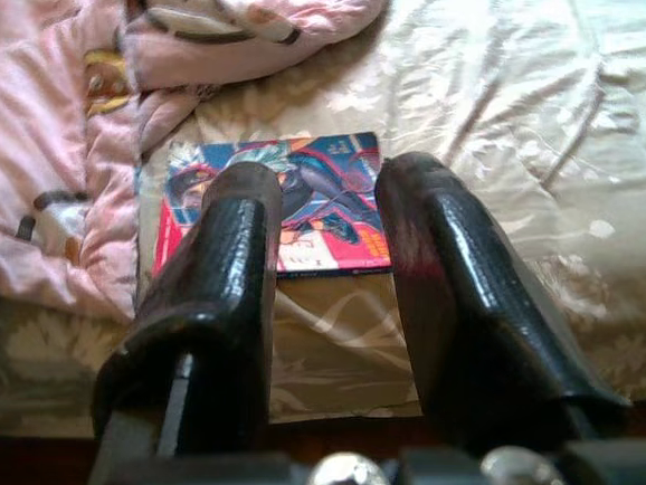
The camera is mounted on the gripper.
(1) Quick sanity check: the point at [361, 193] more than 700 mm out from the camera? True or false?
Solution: false
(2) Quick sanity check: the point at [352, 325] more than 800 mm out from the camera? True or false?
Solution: false
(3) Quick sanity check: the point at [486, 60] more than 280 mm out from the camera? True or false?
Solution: true
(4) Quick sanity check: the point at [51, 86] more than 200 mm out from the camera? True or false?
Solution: true
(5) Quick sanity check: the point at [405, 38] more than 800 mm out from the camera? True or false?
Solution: false
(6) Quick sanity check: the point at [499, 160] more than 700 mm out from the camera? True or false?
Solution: false
